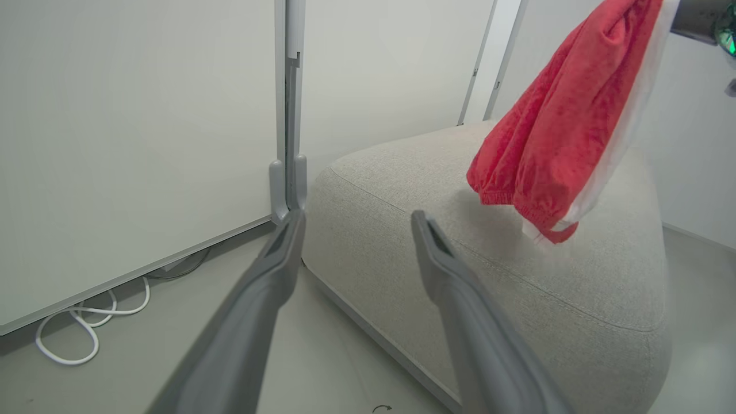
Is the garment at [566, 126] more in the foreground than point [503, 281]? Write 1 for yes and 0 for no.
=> 1
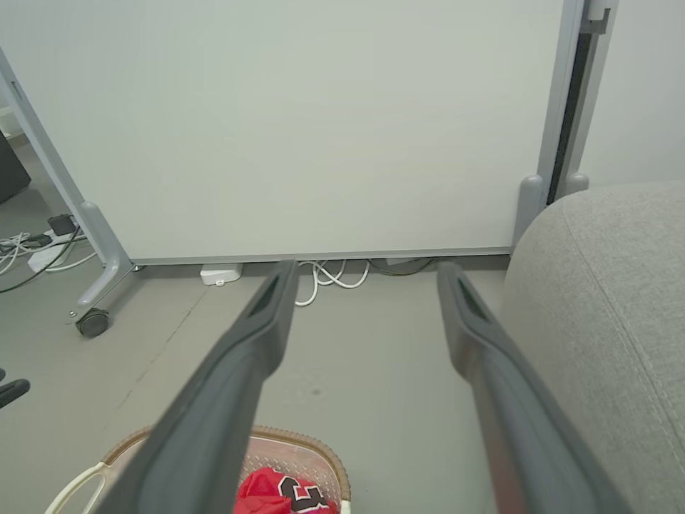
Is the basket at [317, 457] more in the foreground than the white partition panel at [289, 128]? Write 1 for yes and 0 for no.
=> 1
